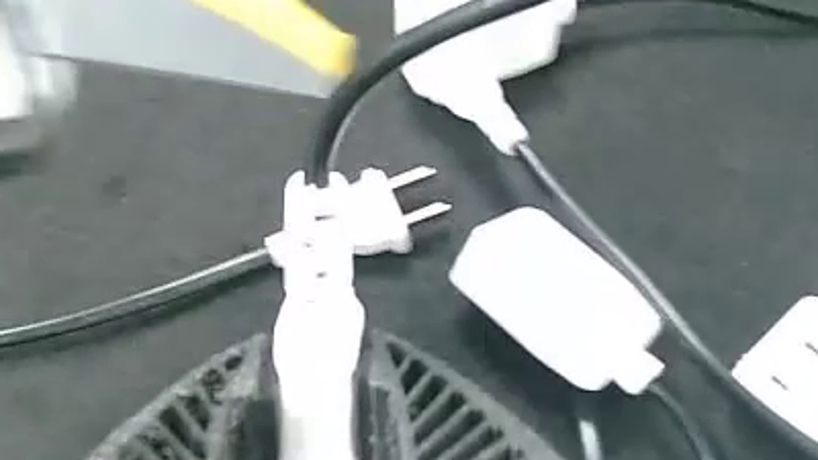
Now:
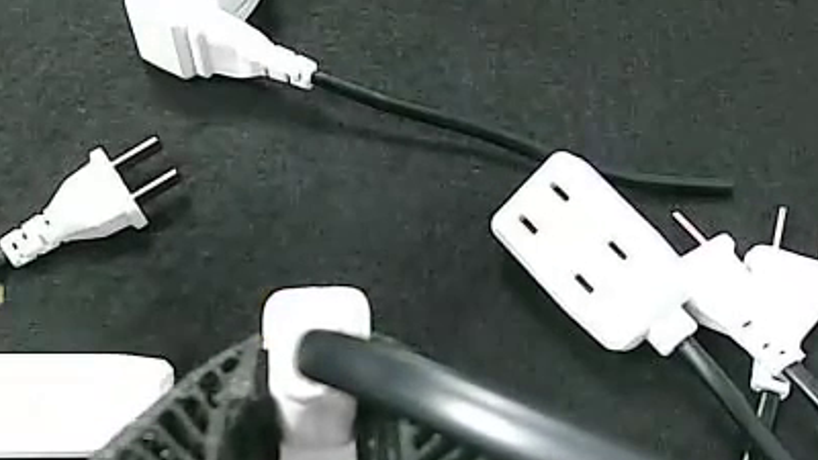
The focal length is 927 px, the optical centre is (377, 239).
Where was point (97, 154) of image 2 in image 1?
[371, 173]
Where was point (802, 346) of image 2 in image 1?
out of view
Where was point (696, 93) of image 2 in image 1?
out of view
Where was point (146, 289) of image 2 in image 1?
[398, 314]
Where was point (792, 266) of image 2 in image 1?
out of view
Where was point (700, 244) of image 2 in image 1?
out of view
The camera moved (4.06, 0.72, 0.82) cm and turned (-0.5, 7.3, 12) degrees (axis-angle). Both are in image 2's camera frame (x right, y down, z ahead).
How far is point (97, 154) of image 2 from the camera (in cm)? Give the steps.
Match in image 1: (371, 173)
Lens distortion: small
Corrected for the turn = (371, 173) rotated by (0.5, -7.3, -12) degrees = (238, 179)
Disparity in x = 238 - 97 = 141 px
Pixels from centre = 238 - 377 = -139 px
Depth = (focal length × move right - pixels from centre × move ahead) / disparity = (927 × 4.06 - (-139) × 0.82) / 141 = (3763.62 - (-113.98)) / 141 = 3877.6 / 141 = 27.5 cm
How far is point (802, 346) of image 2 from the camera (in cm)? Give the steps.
Match in image 1: out of view, so can't triangulate
Estimated depth ≈ 24.7 cm
